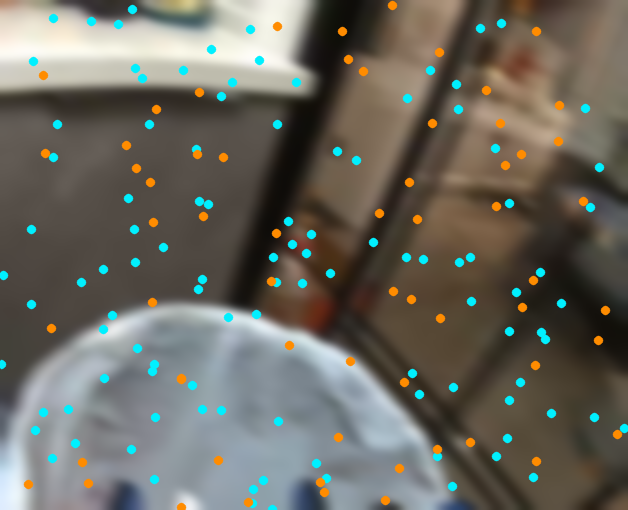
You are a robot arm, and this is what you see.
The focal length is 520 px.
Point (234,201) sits 90cm from the camera.
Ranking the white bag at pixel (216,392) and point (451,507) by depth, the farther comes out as the white bag at pixel (216,392).
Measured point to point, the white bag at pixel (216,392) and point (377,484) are 13cm apart.
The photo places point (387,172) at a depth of 88cm.
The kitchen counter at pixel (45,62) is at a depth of 53cm.
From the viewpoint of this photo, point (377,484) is 33cm away.
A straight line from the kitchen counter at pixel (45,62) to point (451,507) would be 60cm long.
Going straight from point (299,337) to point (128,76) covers 45cm.
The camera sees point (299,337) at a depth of 34cm.
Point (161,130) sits 71cm from the camera.
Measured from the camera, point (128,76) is 61cm away.
